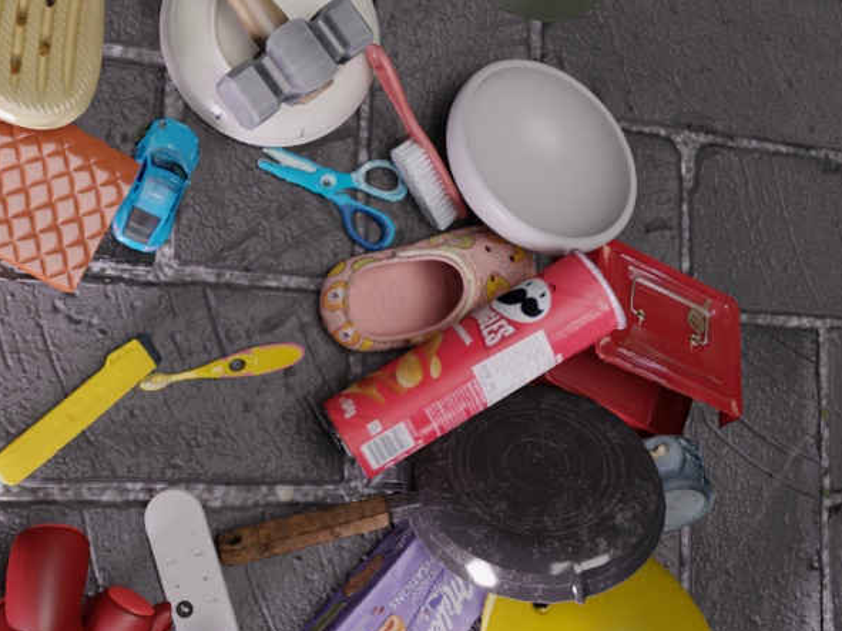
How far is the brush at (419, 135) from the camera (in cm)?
105.8
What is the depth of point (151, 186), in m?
0.97
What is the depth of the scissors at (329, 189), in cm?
105.7
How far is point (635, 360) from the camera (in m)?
1.06
